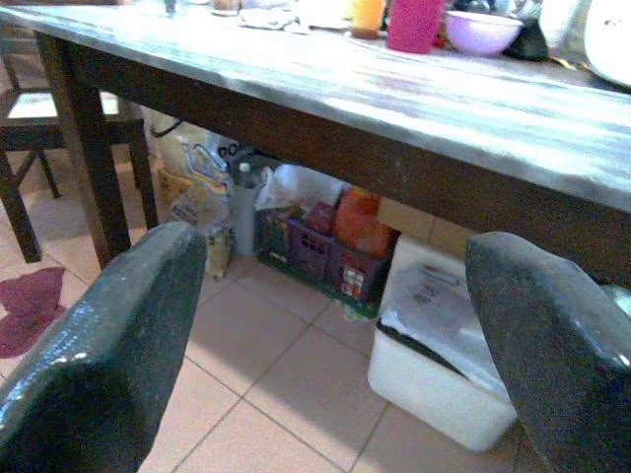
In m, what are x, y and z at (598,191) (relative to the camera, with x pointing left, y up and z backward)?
(-0.208, 0.029, -0.292)

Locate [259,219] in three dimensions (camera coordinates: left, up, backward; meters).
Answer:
(0.170, 0.037, -1.191)

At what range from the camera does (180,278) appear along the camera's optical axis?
0.08 m

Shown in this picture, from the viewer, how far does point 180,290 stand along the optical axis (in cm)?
8.4

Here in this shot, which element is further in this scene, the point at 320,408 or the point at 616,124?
the point at 320,408

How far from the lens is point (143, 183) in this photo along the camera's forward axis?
3.778 feet

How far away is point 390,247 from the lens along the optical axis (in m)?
1.05

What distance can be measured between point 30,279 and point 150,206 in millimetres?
368

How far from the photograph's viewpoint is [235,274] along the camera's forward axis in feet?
3.89

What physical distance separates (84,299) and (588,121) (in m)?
0.48

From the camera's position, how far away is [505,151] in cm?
31.6

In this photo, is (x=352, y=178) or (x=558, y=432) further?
(x=352, y=178)

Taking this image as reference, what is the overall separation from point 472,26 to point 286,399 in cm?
83.0

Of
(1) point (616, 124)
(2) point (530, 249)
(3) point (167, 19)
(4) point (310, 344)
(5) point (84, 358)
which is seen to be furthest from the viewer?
(4) point (310, 344)

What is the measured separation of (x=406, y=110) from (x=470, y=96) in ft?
0.38

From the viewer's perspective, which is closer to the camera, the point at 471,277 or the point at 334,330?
the point at 471,277

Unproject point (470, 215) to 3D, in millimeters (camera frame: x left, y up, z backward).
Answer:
(-149, 16, -385)

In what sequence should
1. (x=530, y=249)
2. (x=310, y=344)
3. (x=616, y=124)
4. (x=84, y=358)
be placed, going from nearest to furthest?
(x=84, y=358)
(x=530, y=249)
(x=616, y=124)
(x=310, y=344)

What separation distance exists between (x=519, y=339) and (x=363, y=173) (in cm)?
36.6

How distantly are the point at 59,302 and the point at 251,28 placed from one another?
837mm

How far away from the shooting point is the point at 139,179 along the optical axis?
114.2 cm

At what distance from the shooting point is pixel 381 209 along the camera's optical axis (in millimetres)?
953

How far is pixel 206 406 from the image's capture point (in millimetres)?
853
